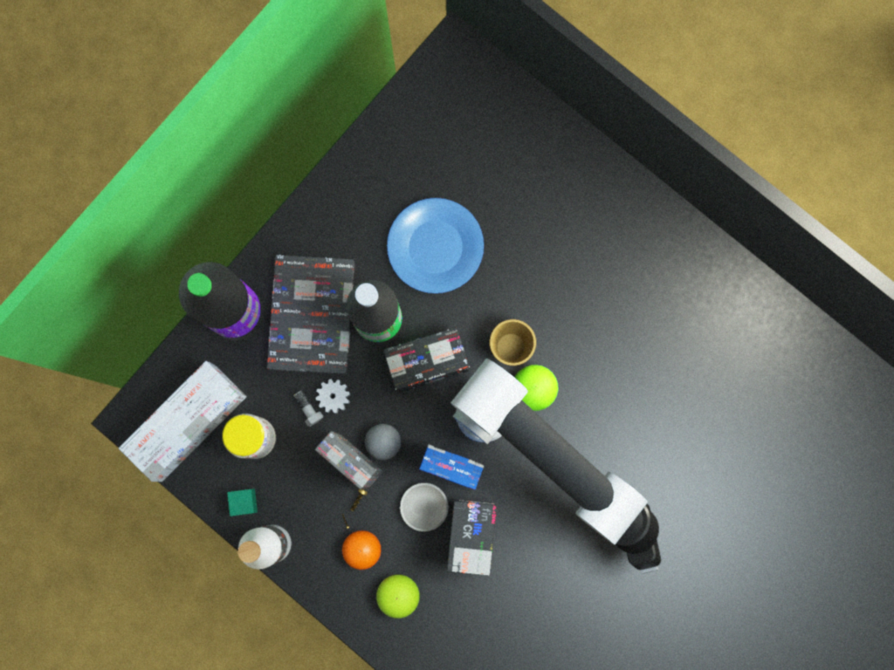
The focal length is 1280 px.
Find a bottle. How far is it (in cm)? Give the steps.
Pixel: (264, 546)
Endpoints: (258, 528), (270, 565)
Apparent size = √((270 − 258)² + (565 − 528)²) = 39 px
Real size ≈ 5.7 cm
Depth = focal length × real size ÷ apparent size = 1280 × 5.7 ÷ 39 = 187.1 cm
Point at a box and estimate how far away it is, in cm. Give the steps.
Pixel: (451, 467)
Endpoints: (424, 457), (478, 477)
Apparent size = √((478 − 424)² + (477 − 457)²) = 58 px
Real size ≈ 8.4 cm
Depth = focal length × real size ÷ apparent size = 1280 × 8.4 ÷ 58 = 185.4 cm
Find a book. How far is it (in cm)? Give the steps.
Pixel: (310, 314)
Endpoints: (306, 371), (314, 258)
Apparent size = √((314 − 306)² + (371 − 258)²) = 113 px
Real size ≈ 18.3 cm
Depth = focal length × real size ÷ apparent size = 1280 × 18.3 ÷ 113 = 207.3 cm
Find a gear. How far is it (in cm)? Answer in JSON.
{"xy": [335, 401], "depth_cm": 203.1}
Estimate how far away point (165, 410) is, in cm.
198.1
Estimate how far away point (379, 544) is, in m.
1.994
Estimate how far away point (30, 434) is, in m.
2.927
